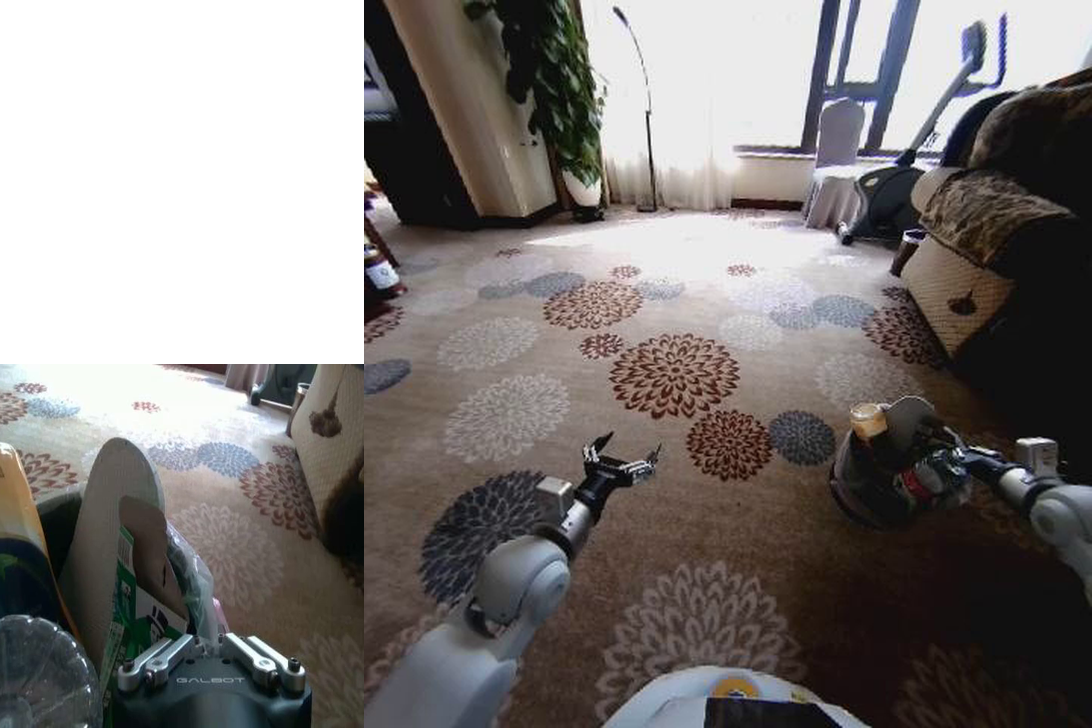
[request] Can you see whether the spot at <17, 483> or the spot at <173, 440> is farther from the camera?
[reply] the spot at <173, 440>
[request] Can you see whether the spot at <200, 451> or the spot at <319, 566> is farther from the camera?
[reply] the spot at <200, 451>
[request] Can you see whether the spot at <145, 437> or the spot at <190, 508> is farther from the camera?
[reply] the spot at <145, 437>
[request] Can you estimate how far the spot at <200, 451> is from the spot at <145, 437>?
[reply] about 325mm
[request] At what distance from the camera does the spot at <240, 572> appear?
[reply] about 811mm
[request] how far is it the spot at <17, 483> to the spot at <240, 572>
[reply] about 701mm
